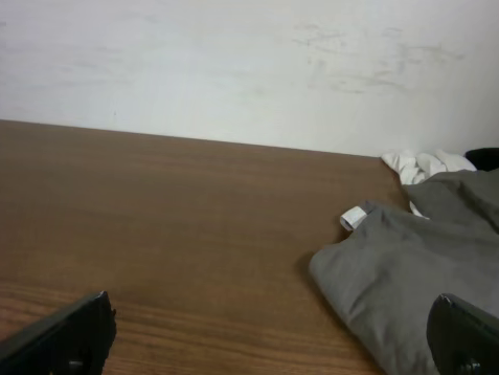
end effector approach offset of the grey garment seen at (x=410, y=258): 0.177 m
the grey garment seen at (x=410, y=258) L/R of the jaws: Right
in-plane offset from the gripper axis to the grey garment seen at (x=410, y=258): 0.123 m right, 0.113 m down
